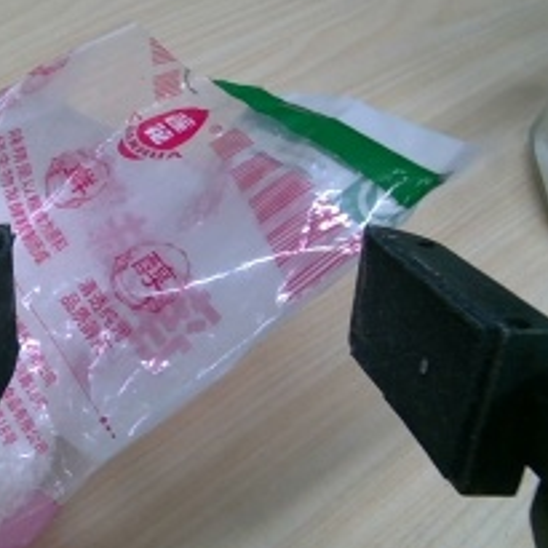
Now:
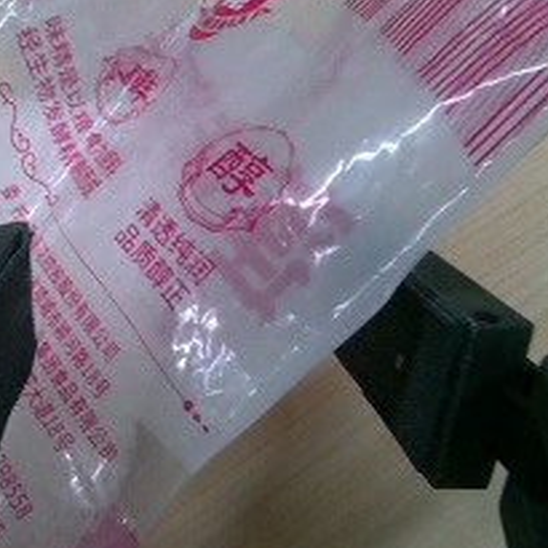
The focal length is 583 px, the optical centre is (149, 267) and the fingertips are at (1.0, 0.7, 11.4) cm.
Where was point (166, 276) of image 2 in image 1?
[96, 333]
